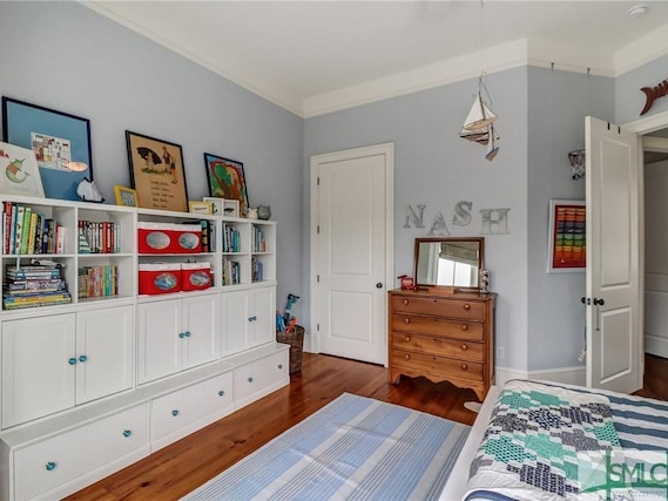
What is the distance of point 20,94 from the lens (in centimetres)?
195

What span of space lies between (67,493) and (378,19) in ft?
11.6

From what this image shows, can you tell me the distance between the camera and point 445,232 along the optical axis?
339 cm

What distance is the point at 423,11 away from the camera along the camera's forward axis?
260 centimetres

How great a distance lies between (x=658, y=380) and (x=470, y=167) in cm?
268

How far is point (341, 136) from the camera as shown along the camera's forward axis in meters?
3.96

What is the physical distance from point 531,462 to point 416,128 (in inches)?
120

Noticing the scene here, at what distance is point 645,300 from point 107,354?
558cm

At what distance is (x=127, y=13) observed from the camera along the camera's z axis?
95.4 inches

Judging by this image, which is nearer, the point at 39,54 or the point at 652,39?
the point at 39,54

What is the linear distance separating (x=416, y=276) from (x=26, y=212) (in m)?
2.95

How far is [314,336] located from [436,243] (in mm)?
1790

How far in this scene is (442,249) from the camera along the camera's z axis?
3.36m

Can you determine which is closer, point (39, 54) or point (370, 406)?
point (39, 54)

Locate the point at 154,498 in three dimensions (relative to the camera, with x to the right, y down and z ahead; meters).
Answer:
(-0.89, 1.23, 1.71)

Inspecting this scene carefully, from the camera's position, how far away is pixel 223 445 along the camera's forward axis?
2.18 metres

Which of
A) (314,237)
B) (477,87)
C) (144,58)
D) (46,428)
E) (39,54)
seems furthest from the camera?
(314,237)

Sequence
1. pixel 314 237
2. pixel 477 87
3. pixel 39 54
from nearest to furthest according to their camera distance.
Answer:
pixel 39 54, pixel 477 87, pixel 314 237

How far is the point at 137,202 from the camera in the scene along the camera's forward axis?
246cm

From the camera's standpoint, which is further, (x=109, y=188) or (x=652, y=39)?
(x=652, y=39)

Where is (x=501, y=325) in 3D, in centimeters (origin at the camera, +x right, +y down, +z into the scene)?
(148, 66, 314)

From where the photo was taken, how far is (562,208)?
3.07 metres

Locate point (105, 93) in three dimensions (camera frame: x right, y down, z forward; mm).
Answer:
(-1561, -1072, 2335)
